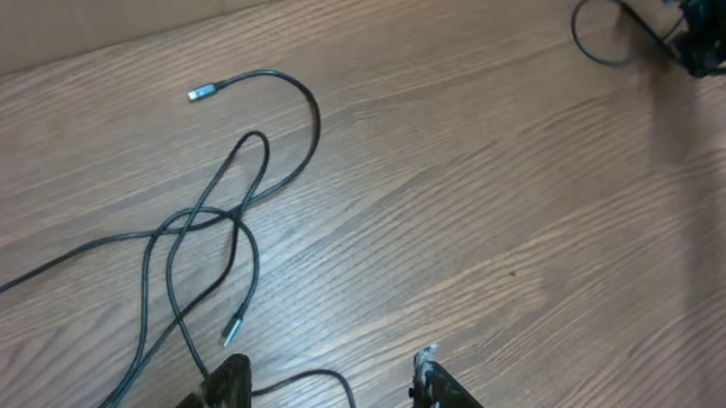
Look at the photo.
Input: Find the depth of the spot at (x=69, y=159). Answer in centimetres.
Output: 43.8 cm from the camera.
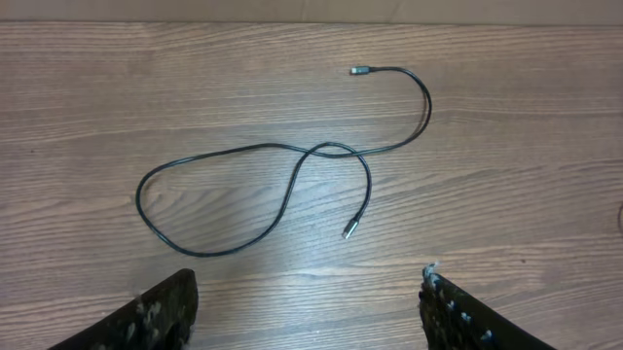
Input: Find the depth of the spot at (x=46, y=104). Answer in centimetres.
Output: 42.3 cm from the camera.
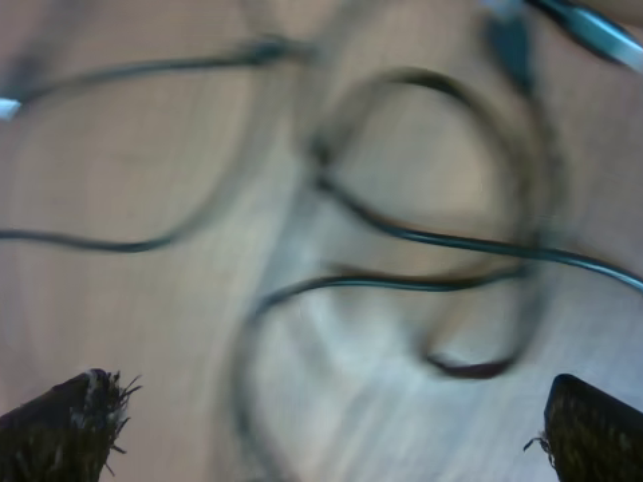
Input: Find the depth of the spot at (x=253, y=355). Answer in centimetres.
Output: 21.7 cm from the camera.
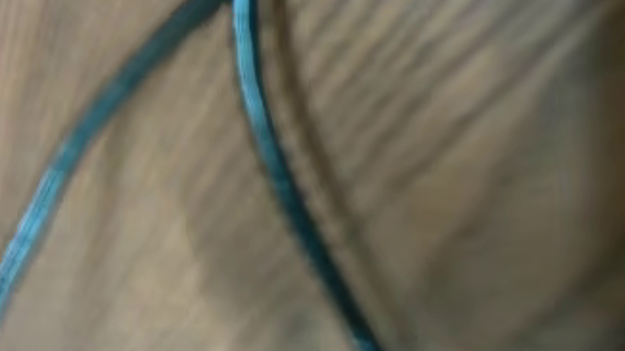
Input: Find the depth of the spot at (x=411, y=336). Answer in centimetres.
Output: 12.1 cm from the camera.
